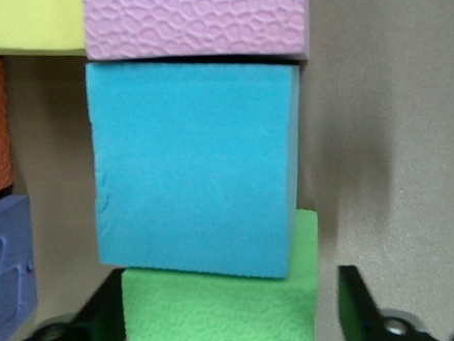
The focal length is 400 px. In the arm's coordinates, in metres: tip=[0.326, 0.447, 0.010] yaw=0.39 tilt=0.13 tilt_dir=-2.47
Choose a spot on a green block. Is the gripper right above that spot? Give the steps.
Green block: pixel (194, 324)
Where the gripper would land: (236, 276)
Gap right in the picture ≈ -0.005 m
Gap up in the picture ≈ 0.006 m (measured parallel to the ground, though from here the point appears below the landing spot)
Picture right, in the arm's axes = (cos(yaw), sin(yaw)) = (cos(0.39), sin(0.39)) = (0.925, 0.380)
Picture up, in the arm's axes = (-sin(yaw), cos(yaw)) = (-0.380, 0.925)
Move = gap right * picture right + gap up * picture up = -0.005 * (0.925, 0.380) + 0.006 * (-0.380, 0.925) = (-0.007, 0.004) m
Goal = tip + move = (0.326, 0.447) + (-0.007, 0.004) = (0.319, 0.451) m
Distance to move = sqrt((-0.007)^2 + 0.004^2) = 0.008 m
Lined up (within 0.02 m)? 0.008 < 0.02, so yes
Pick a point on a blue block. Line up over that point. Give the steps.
Blue block: pixel (194, 140)
Where the gripper would land: (236, 276)
Gap right in the picture ≈ -0.002 m
Gap up in the picture ≈ 0.064 m
Picture right, in the arm's axes = (cos(yaw), sin(yaw)) = (cos(0.39), sin(0.39)) = (0.925, 0.380)
Picture up, in the arm's axes = (-sin(yaw), cos(yaw)) = (-0.380, 0.925)
Move = gap right * picture right + gap up * picture up = -0.002 * (0.925, 0.380) + 0.064 * (-0.380, 0.925) = (-0.026, 0.058) m
Goal = tip + move = (0.326, 0.447) + (-0.026, 0.058) = (0.300, 0.505) m
Distance to move = sqrt((-0.026)^2 + 0.058^2) = 0.064 m
Lined up before the move (within 0.02 m)? 0.064 >= 0.02, so no
